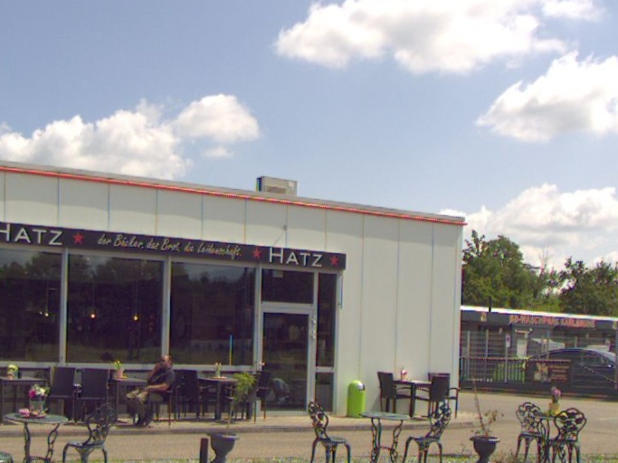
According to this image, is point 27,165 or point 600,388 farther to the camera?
point 600,388

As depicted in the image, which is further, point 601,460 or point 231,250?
point 231,250

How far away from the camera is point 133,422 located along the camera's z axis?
49.2 ft

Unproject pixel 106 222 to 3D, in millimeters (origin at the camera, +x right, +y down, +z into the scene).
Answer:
(-3798, -191, 16512)

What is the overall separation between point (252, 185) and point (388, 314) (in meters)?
4.14

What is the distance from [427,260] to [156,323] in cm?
708

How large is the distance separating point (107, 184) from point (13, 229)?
2.12 meters

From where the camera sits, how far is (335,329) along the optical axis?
1946cm

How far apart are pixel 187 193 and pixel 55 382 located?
451 cm

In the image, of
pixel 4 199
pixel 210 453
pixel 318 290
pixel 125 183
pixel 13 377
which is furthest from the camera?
pixel 318 290

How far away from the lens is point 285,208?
62.0 ft

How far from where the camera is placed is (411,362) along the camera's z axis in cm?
2067

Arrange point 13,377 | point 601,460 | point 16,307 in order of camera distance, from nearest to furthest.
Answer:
point 601,460
point 13,377
point 16,307

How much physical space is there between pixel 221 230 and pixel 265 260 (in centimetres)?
119

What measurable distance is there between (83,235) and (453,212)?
9228 mm

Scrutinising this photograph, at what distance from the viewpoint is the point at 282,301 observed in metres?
18.7

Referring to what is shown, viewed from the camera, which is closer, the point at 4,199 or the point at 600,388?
the point at 4,199

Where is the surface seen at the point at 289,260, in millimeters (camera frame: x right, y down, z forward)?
(-463, 592, 18786)

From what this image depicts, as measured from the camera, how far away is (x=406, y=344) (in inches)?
809

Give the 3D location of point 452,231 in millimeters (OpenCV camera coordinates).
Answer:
(3213, 36, 21662)

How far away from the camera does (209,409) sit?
57.2 ft

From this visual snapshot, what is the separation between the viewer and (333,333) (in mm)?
19465

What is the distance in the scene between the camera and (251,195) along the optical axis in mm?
18429
